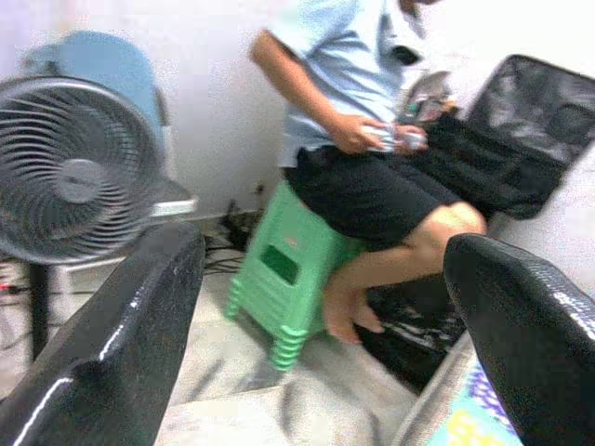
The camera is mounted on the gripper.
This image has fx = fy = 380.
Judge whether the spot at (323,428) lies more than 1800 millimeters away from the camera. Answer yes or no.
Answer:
no
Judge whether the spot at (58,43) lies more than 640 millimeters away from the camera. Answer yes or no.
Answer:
yes
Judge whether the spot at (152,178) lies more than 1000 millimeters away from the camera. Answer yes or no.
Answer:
no
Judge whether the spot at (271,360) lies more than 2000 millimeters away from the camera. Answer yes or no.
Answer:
no
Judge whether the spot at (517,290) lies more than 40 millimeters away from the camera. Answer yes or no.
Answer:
yes
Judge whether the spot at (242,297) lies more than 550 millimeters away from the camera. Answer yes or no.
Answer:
yes
